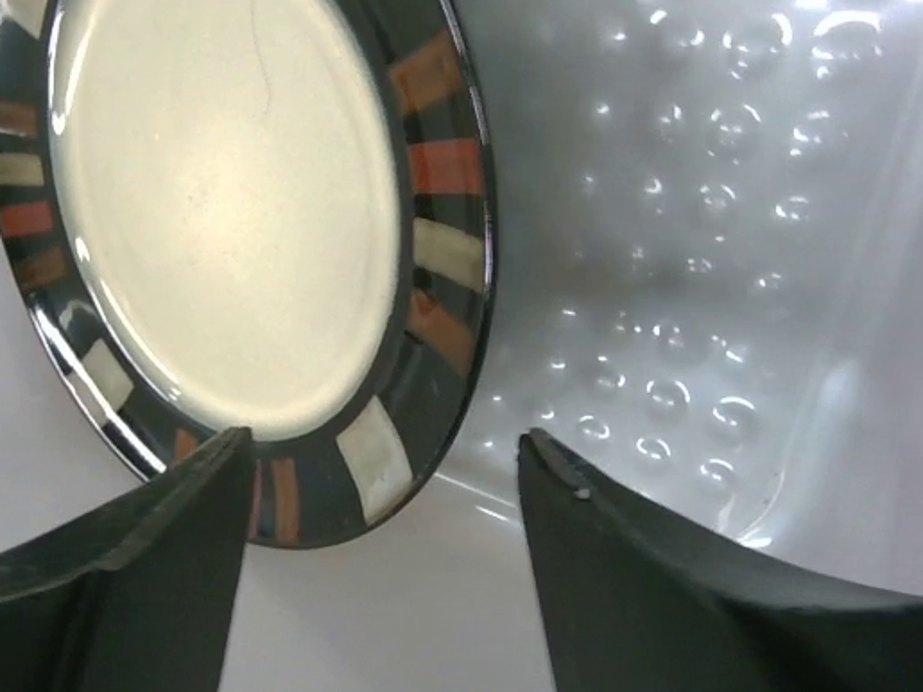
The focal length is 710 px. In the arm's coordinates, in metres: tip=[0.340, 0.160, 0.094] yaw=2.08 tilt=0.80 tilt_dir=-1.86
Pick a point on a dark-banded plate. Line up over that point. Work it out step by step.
Dark-banded plate: at (328, 483)
Going straight down, the gripper lands at: (441, 404)
Gap right in the image ≈ -0.042 m
Gap up in the image ≈ -0.038 m
Image right, in the arm's axes = (cos(yaw), sin(yaw)) = (cos(2.08), sin(2.08)) = (-0.487, 0.873)
Image up, in the arm's axes = (-sin(yaw), cos(yaw)) = (-0.873, -0.487)
Move = gap right × image right + gap up × image up = -0.042 × (-0.487, 0.873) + (-0.038) × (-0.873, -0.487) = (0.054, -0.018) m
Goal = tip + move = (0.340, 0.160) + (0.054, -0.018) = (0.394, 0.142) m
Distance to move = √(0.054² + (-0.018)²) = 0.057 m
Lined up to begin with (within 0.02 m)? 0.057 ≥ 0.02, so no
